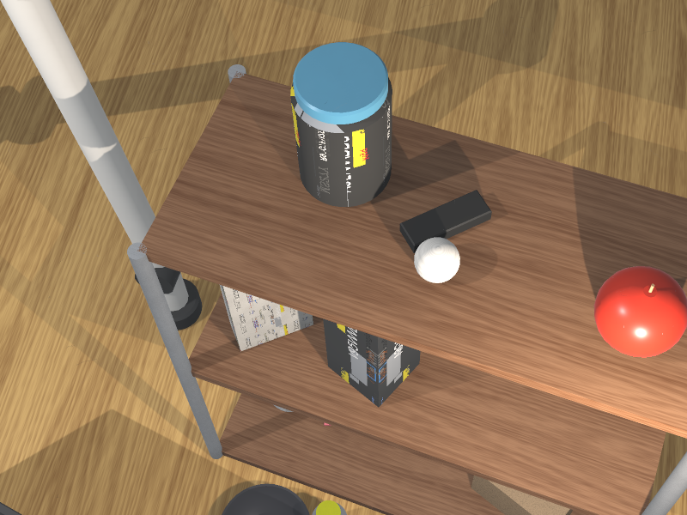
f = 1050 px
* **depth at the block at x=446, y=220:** 0.94m
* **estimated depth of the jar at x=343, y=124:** 0.86m
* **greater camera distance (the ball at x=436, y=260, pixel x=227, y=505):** Pixel x=227, y=505
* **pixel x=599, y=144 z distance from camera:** 1.64m
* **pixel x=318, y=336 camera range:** 1.19m
